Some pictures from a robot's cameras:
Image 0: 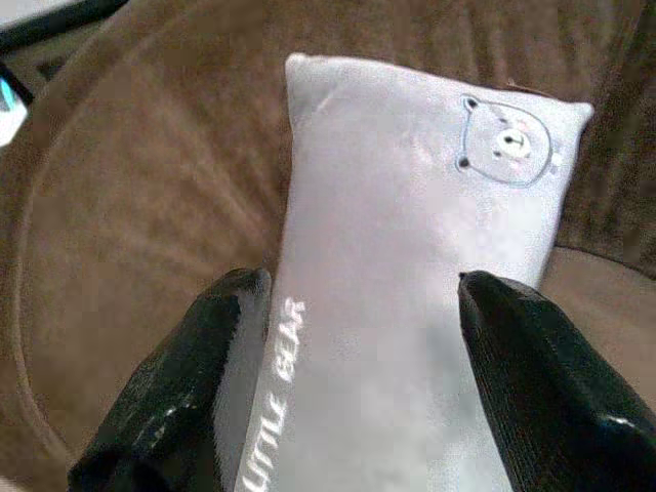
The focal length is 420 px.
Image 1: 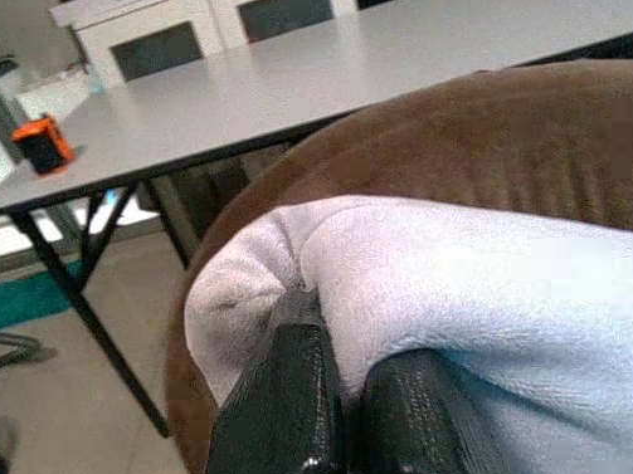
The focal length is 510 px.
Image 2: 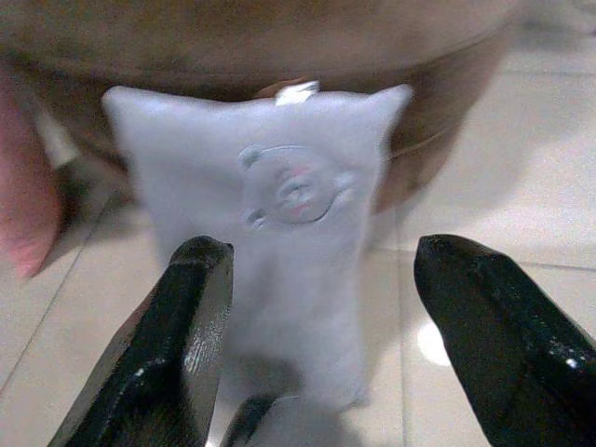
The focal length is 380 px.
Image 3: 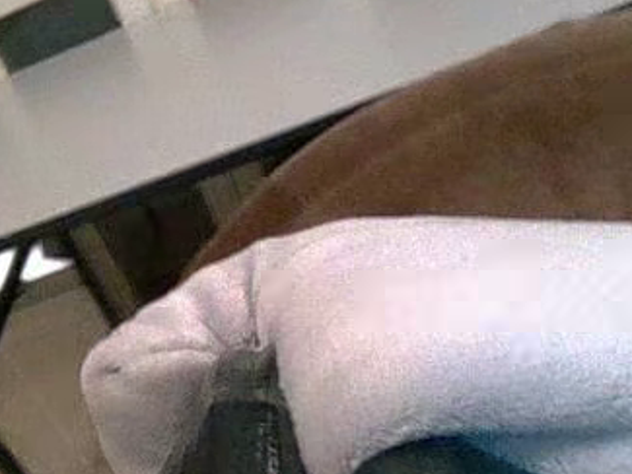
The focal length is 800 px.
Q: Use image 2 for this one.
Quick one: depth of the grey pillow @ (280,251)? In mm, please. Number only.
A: 348
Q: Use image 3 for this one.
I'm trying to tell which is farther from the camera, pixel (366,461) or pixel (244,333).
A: pixel (244,333)
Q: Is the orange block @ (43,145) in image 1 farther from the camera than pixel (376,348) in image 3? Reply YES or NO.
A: YES.
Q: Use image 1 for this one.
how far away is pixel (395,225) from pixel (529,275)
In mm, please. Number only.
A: 24
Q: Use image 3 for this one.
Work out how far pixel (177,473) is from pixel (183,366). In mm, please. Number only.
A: 40
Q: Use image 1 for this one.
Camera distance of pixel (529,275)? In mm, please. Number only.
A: 81
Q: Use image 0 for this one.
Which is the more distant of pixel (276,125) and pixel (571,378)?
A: pixel (276,125)
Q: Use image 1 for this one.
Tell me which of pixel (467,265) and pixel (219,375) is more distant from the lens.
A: pixel (219,375)
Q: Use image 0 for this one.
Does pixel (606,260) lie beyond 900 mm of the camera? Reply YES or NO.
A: NO.
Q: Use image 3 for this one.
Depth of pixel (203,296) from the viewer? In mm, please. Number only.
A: 121
